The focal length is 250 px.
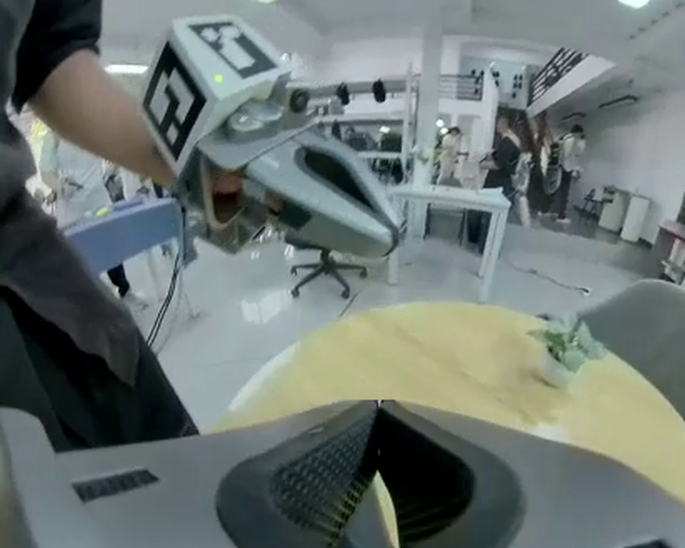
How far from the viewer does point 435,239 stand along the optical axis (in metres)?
3.26

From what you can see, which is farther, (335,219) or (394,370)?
(394,370)

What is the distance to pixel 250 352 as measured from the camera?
5.460 feet

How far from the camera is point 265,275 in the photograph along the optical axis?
258.0 centimetres

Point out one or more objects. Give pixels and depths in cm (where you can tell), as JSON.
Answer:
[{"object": "white desk", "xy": [454, 195], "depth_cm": 164.3}, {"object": "wheeled office chair", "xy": [320, 260]}]

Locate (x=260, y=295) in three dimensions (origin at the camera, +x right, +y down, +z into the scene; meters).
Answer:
(-0.736, 0.192, 2.258)

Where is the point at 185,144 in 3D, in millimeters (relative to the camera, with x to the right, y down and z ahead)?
(-101, -81, 141)

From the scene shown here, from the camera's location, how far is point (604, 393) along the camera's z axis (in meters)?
0.23

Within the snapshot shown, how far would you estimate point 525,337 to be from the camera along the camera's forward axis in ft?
1.22

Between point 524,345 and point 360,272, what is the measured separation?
2111 millimetres

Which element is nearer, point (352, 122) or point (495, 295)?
point (495, 295)

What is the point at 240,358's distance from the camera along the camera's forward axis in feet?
5.28

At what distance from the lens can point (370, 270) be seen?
99.43 inches

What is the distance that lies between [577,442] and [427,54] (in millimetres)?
3902

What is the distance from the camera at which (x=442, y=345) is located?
0.39 metres

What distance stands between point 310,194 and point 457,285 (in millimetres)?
2331

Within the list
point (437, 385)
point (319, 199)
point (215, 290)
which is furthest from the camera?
point (215, 290)

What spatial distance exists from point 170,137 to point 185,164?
24mm
